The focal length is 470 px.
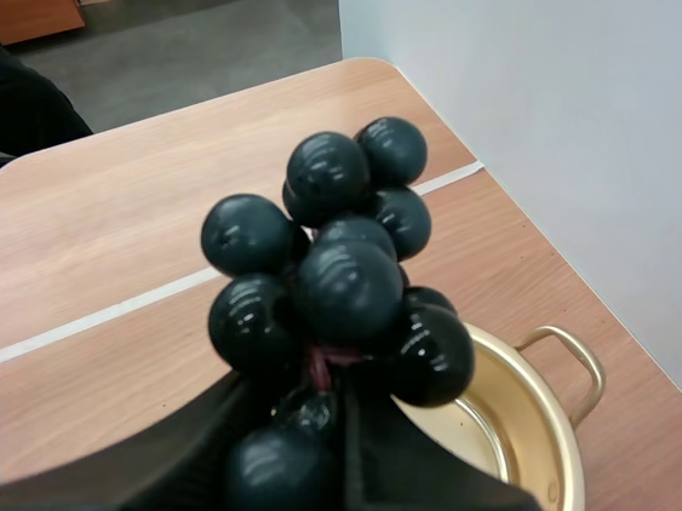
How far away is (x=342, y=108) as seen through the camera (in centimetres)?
51.6

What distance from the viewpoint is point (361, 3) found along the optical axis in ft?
1.879

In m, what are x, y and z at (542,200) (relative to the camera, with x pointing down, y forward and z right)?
(-0.048, 0.398, 0.174)

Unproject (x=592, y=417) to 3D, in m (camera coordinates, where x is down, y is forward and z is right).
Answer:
(0.114, 0.324, 0.178)

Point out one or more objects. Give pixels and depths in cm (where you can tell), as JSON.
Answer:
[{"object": "grapes", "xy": [333, 282]}, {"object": "pot", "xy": [520, 432], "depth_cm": 26.7}]

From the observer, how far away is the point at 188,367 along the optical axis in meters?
0.356

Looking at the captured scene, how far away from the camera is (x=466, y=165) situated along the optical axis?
463 mm

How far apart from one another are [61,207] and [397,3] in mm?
396

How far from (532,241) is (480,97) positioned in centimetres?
14.0

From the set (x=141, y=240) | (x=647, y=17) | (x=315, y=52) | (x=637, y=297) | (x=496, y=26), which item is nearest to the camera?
(x=647, y=17)

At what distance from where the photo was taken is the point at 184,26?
6.154 ft

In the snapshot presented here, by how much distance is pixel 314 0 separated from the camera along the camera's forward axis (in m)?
1.955

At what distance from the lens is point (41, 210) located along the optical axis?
1.463 feet

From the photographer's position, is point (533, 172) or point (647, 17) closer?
point (647, 17)

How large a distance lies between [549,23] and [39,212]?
46.0 centimetres

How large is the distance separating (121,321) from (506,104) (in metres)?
0.365

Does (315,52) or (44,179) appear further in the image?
(315,52)

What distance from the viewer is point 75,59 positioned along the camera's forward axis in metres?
1.780
